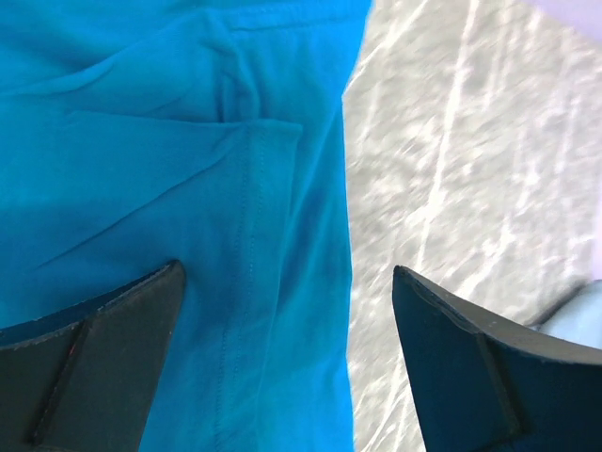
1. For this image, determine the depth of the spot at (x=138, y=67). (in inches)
5.2in
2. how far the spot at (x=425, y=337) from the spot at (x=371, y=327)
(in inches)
5.1in
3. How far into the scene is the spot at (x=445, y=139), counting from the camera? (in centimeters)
25.3cm
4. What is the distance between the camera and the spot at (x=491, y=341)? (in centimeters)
7.4cm
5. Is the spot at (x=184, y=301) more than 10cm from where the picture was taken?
yes
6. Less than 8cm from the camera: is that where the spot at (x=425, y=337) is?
no
